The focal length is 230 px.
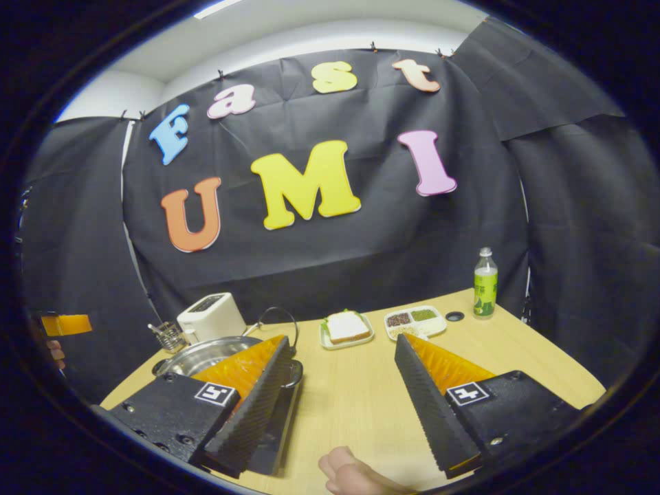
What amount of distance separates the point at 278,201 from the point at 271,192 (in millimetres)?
51

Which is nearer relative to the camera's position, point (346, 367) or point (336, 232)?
point (346, 367)

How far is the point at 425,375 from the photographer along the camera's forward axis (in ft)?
0.276

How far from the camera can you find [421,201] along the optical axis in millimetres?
752

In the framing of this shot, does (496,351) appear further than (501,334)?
No

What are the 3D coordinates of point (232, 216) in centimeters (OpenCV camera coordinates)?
(-37.9, -13.8, 79.0)

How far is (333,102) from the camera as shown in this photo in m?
0.720

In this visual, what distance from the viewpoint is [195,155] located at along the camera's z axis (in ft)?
2.416

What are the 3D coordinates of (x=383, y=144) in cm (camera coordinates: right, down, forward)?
(19.5, -44.0, 73.4)

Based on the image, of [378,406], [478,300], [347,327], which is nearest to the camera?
[378,406]

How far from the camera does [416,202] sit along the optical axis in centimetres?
75.5

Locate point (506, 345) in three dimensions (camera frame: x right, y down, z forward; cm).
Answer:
(38.4, 24.3, 32.2)

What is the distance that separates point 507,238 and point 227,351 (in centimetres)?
106.0

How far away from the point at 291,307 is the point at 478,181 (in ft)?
3.109

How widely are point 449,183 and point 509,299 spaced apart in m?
0.651

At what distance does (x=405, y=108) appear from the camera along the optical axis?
697 mm

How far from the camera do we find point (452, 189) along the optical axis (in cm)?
72.8

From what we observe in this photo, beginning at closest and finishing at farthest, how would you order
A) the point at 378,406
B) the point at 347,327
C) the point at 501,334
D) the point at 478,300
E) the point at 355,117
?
the point at 378,406 < the point at 501,334 < the point at 478,300 < the point at 347,327 < the point at 355,117

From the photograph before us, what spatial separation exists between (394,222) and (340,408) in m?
0.680

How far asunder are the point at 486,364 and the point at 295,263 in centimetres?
70.3

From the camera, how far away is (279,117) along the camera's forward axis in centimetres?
74.4

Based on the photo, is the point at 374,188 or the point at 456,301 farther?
the point at 374,188

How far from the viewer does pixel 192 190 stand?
755 mm
